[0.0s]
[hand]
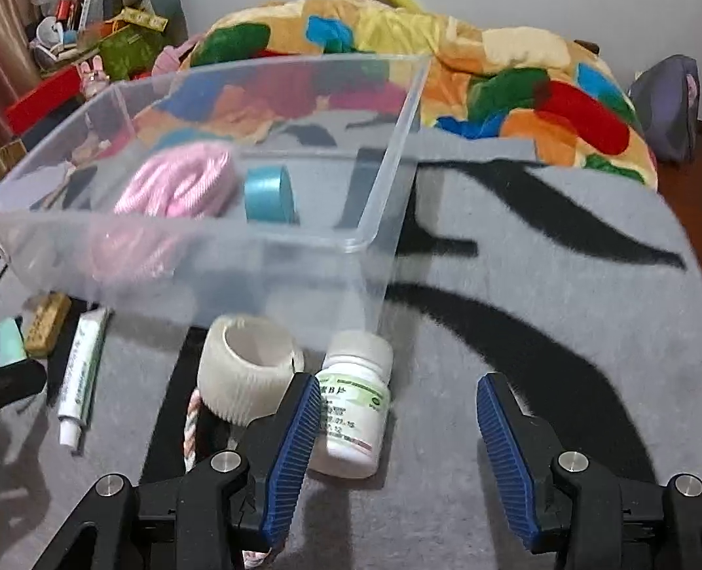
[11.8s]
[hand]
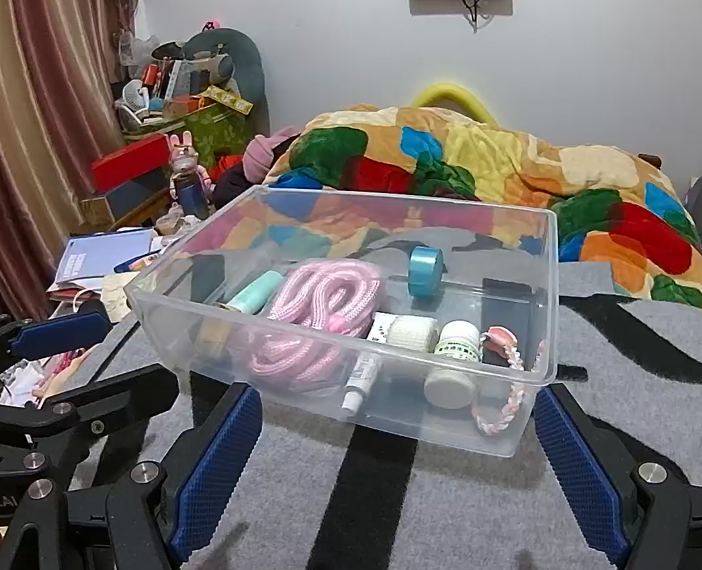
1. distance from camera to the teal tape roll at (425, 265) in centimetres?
Around 28.4cm.
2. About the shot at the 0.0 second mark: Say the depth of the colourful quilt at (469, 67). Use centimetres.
It's 64.3cm away.
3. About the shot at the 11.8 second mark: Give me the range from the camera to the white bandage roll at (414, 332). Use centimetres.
Somewhere near 22.6cm.
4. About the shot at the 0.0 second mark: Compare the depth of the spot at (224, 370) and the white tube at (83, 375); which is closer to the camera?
The nearer one is the spot at (224, 370).
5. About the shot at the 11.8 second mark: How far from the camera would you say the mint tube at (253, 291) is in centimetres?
Approximately 31.9cm.
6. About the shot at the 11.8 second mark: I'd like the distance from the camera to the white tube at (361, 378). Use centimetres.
19.1cm or so.
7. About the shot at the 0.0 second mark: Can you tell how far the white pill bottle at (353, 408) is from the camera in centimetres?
Approximately 12.5cm.
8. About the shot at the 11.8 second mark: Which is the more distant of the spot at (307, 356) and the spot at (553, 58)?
The spot at (553, 58) is the farther one.
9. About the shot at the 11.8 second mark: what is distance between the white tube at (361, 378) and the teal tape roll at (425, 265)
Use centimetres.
Somewhere around 12.0cm.
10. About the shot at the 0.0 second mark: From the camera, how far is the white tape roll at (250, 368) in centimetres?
The white tape roll at (250, 368) sits about 12.9cm away.
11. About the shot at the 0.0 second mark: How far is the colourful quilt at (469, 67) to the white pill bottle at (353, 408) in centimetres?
It's about 71.1cm.
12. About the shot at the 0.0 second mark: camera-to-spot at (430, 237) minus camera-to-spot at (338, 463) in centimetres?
by 8.7cm
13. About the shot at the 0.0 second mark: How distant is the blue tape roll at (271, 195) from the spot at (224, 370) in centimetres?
About 9.1cm, straight-line.
